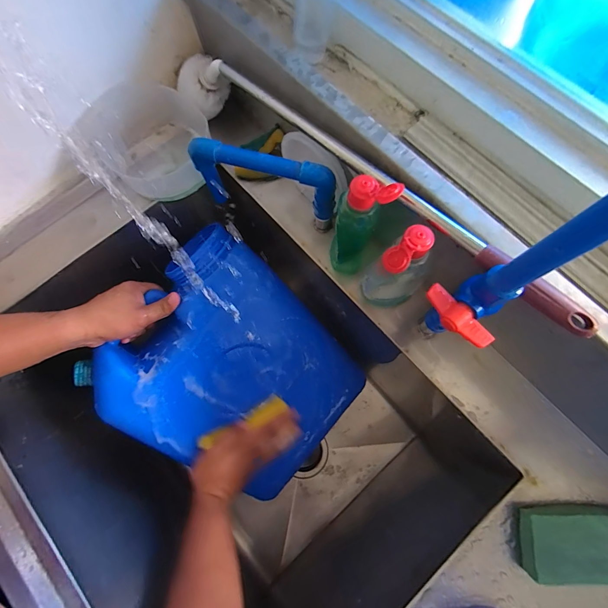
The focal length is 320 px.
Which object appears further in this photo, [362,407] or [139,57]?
[362,407]

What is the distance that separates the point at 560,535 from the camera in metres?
0.335

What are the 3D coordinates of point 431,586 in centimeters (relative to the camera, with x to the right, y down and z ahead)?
(14.0, 31.0, 35.1)

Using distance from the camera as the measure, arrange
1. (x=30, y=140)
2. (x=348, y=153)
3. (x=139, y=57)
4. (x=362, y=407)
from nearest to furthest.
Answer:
(x=348, y=153) < (x=30, y=140) < (x=139, y=57) < (x=362, y=407)

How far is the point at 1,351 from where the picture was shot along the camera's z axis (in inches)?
14.37

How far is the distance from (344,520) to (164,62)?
905 millimetres

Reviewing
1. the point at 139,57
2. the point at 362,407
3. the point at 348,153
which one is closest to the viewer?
the point at 348,153

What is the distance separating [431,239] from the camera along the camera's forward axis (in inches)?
11.46

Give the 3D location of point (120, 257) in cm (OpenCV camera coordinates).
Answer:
(-28.3, -7.2, 49.3)

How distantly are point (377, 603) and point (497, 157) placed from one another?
1.715ft

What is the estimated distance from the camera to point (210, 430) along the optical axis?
0.511 meters

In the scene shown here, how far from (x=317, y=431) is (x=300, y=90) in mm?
544

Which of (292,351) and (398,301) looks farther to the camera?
(292,351)

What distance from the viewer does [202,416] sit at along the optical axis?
500 millimetres

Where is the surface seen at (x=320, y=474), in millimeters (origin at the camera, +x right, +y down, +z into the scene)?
(37, 387, 727)

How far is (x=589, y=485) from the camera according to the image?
377mm

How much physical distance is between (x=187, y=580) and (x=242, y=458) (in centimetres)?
16.4

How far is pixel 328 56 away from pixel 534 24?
0.232 m

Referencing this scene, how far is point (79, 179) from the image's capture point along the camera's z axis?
47.2 centimetres

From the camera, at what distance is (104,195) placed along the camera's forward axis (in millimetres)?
489

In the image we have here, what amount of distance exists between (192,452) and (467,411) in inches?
15.82

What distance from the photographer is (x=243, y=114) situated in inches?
20.44

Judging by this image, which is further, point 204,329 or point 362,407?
point 362,407
